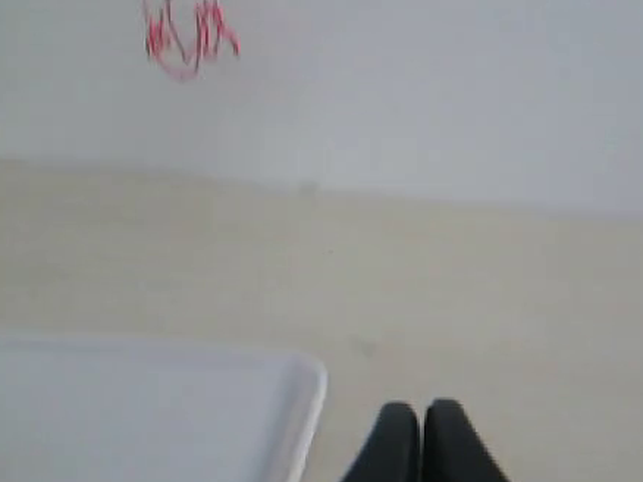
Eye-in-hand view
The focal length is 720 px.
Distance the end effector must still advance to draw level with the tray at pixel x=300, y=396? I'd say 11.4in.
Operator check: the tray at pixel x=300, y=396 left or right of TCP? Hmm, left.
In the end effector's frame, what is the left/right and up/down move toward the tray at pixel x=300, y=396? You'd move 2.9in to the left and 6.4in down.
